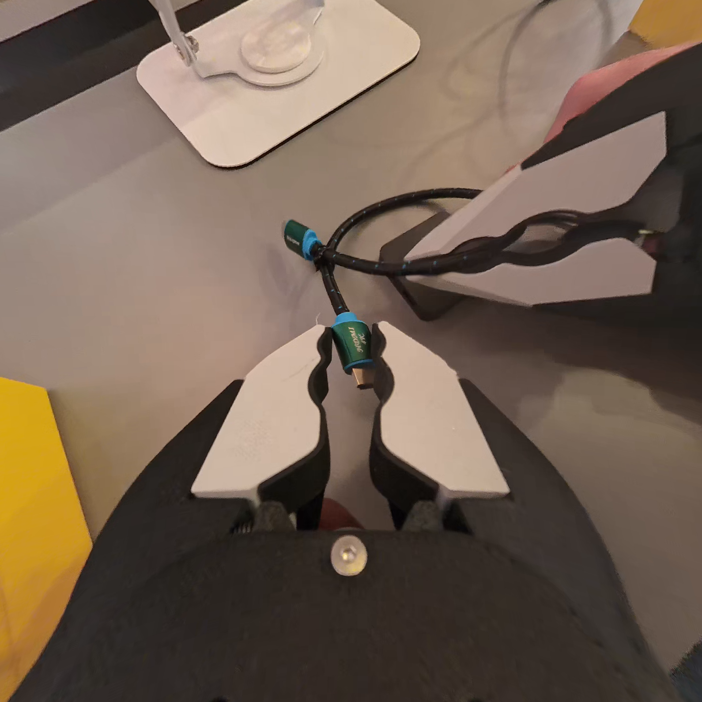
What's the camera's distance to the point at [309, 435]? 0.075 metres or so.
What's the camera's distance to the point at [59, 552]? 0.146 metres or so.
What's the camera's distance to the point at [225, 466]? 0.067 metres or so.
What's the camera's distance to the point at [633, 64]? 0.119 metres or so.
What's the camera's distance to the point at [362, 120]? 0.250 metres or so.
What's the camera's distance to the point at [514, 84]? 0.254 metres or so.
